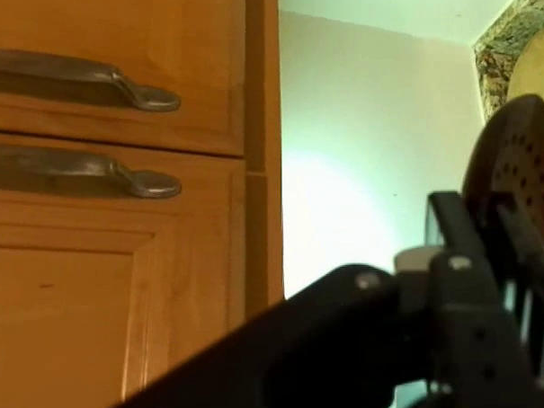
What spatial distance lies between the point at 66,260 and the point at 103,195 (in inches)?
1.41

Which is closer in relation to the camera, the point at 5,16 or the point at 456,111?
the point at 5,16

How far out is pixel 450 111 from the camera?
0.855 meters

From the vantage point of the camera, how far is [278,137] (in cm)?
40.6

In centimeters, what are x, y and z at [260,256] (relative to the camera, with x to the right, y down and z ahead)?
(-0.6, 2.9, 37.0)

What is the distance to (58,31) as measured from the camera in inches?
14.65

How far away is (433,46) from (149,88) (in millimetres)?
615

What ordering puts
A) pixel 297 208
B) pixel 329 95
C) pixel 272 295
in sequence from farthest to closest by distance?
1. pixel 329 95
2. pixel 297 208
3. pixel 272 295

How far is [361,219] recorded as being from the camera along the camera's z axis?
758 millimetres

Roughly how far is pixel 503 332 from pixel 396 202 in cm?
69.5

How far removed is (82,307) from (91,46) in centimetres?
14.3

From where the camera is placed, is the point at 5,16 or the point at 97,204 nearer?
the point at 97,204

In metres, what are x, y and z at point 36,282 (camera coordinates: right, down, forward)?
(-0.109, 0.037, 0.328)

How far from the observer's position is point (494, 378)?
0.277ft

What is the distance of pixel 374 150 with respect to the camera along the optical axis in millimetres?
798

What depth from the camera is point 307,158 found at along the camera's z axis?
76.9 centimetres

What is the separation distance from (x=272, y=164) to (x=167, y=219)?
0.259ft

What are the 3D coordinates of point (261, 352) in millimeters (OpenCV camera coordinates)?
(-1, 22, 101)

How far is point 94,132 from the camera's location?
0.356 meters

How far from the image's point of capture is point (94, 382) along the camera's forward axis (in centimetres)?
31.8

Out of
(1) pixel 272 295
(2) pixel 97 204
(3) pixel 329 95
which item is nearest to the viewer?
(2) pixel 97 204

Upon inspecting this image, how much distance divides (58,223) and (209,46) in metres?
0.137

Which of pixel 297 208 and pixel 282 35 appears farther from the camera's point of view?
pixel 282 35
